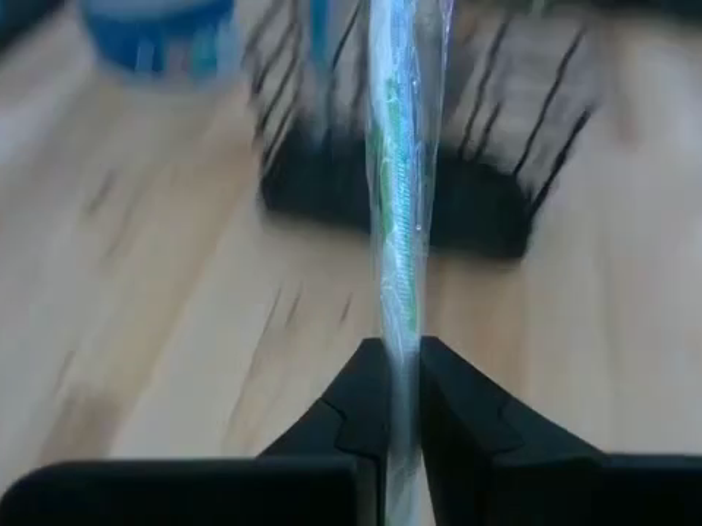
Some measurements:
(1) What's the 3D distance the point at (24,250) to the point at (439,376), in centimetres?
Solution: ~26.5 cm
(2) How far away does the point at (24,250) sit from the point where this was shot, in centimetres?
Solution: It's 26.1 cm away.
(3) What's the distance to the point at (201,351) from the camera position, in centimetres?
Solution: Its depth is about 23.0 cm.
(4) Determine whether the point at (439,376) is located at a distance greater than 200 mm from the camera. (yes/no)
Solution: no
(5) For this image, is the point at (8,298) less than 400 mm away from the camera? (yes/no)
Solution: yes
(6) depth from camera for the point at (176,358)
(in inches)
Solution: About 8.9 in from the camera.
